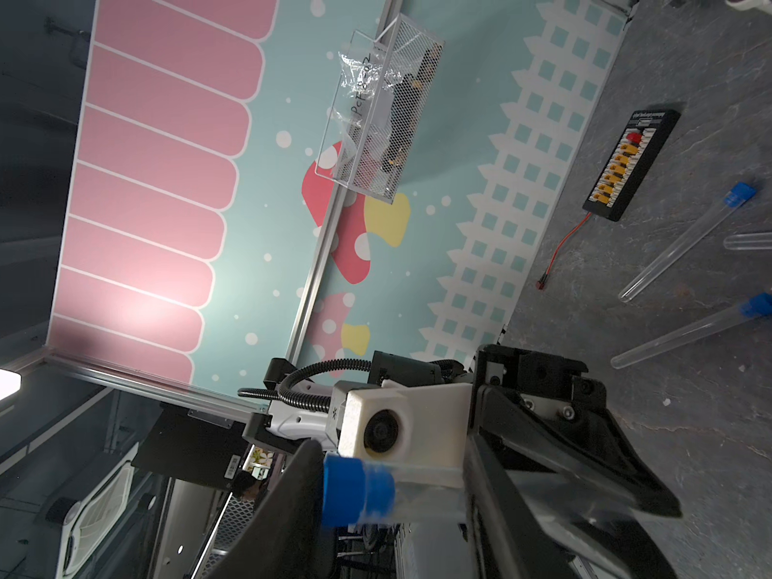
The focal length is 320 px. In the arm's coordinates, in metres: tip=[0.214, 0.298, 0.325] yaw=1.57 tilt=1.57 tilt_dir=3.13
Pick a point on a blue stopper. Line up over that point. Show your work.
Blue stopper: at (356, 488)
Where the gripper would land: (393, 465)
Error right in the picture ≈ -0.002 m
Error up in the picture ≈ -0.007 m
Picture right, in the arm's axes = (cos(yaw), sin(yaw)) = (cos(1.57), sin(1.57)) = (0.001, 1.000)
Picture up, in the arm's axes = (-sin(yaw), cos(yaw)) = (-1.000, 0.001)
Move = error right × picture right + error up × picture up = -0.002 × (0.001, 1.000) + (-0.007) × (-1.000, 0.001) = (0.007, -0.002) m
Target = tip + move = (0.214, 0.298) + (0.007, -0.002) = (0.221, 0.296) m
Length of the move = √(0.007² + (-0.002)²) = 0.007 m
Lined up before moving (within 0.02 m)? 0.007 < 0.02, so yes
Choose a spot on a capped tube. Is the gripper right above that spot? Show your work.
Capped tube: at (677, 248)
Where the gripper would land: (393, 465)
Error right in the picture ≈ 0.067 m
Error up in the picture ≈ 0.279 m
Picture right, in the arm's axes = (cos(yaw), sin(yaw)) = (cos(1.57), sin(1.57)) = (0.001, 1.000)
Picture up, in the arm's axes = (-sin(yaw), cos(yaw)) = (-1.000, 0.001)
Move = error right × picture right + error up × picture up = 0.067 × (0.001, 1.000) + 0.279 × (-1.000, 0.001) = (-0.279, 0.067) m
Target = tip + move = (0.214, 0.298) + (-0.279, 0.067) = (-0.065, 0.365) m
Length of the move = √((-0.279)² + 0.067²) = 0.287 m
Lined up (within 0.02 m)? 0.287 ≥ 0.02, so no
